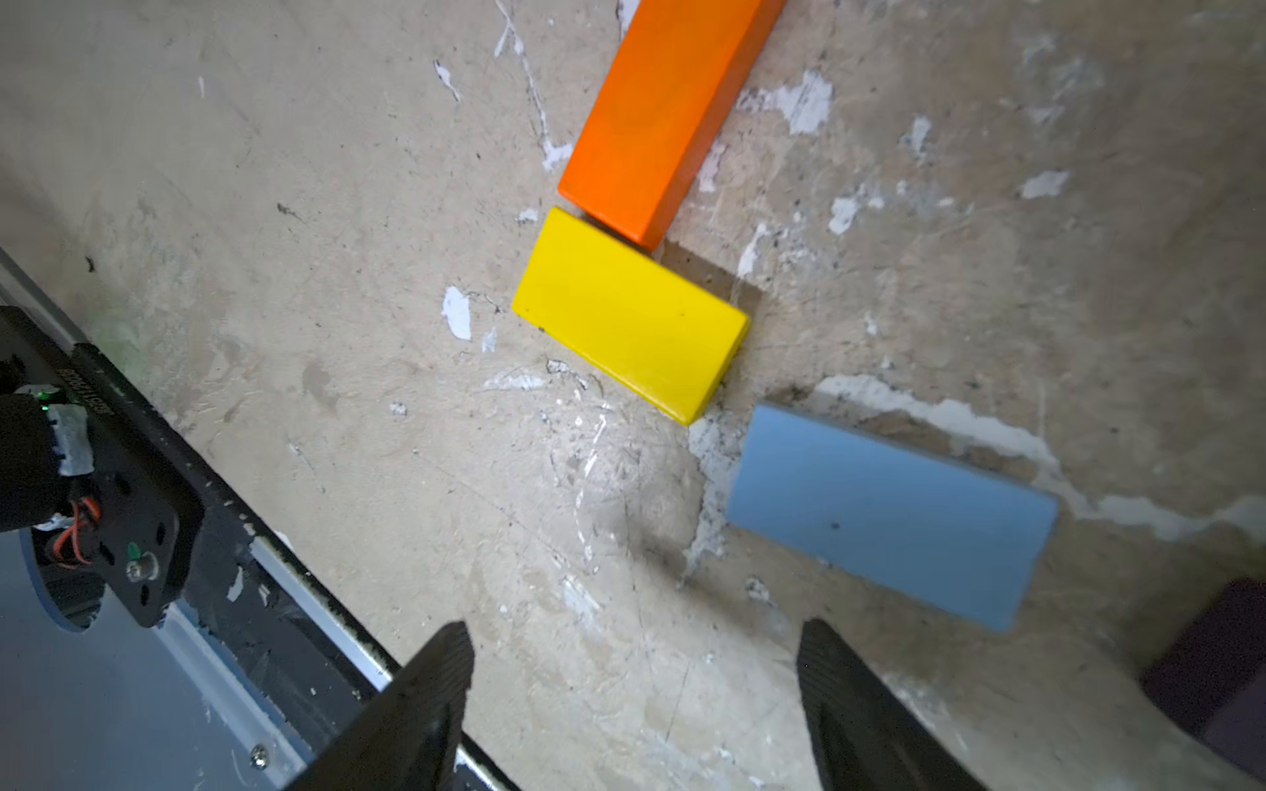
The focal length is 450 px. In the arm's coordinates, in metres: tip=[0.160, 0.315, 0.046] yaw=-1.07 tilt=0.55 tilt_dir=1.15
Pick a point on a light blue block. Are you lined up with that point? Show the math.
Light blue block: at (890, 513)
Going straight down, the gripper lands at: (677, 573)
Error right in the image ≈ 0.052 m
Error up in the image ≈ 0.026 m
Image right, in the arm's axes = (cos(yaw), sin(yaw)) = (cos(-1.07), sin(-1.07)) = (0.480, -0.877)
Image up, in the arm's axes = (-sin(yaw), cos(yaw)) = (0.877, 0.480)
Move = error right · image right + error up · image up = 0.052 · (0.480, -0.877) + 0.026 · (0.877, 0.480) = (0.048, -0.033) m
Goal = tip + move = (0.160, 0.315) + (0.048, -0.033) = (0.208, 0.282) m
Distance to move = √(0.048² + (-0.033)²) = 0.058 m
Lined up (within 0.02 m)? 0.058 ≥ 0.02, so no
